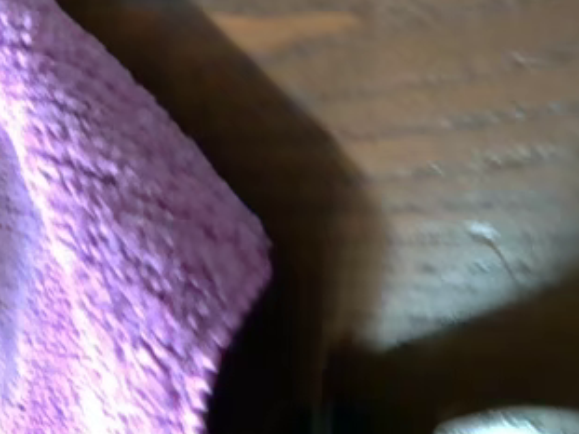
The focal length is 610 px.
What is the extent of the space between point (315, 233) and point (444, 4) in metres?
0.039

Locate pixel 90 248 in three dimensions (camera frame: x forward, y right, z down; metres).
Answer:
(0.109, -0.035, 0.006)

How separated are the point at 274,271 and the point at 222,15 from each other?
0.044 metres

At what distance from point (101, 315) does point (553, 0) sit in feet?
0.292

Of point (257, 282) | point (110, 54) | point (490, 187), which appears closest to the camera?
point (490, 187)

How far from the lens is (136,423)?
11.4 centimetres

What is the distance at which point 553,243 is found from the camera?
70mm

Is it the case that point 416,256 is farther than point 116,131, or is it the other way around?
point 116,131

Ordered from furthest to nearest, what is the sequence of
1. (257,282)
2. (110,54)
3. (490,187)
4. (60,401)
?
(60,401)
(110,54)
(257,282)
(490,187)

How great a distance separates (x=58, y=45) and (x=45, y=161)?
2.4 cm

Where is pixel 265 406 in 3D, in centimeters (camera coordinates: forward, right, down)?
(11.0, -0.4, 3.5)

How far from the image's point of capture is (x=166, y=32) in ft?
0.367

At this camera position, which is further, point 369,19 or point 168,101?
point 168,101

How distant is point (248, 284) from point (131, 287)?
2.2 cm

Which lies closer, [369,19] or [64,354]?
[369,19]

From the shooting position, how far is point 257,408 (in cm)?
10.9

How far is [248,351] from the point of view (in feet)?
0.349

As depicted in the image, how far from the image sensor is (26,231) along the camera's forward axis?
5.69 inches

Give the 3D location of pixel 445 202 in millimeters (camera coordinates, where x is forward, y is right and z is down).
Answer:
(79, 21, -2)

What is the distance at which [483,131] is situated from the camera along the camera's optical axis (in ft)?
0.241

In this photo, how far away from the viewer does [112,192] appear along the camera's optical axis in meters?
0.106

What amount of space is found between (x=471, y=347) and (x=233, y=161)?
0.166 ft

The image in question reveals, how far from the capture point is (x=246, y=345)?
0.106m
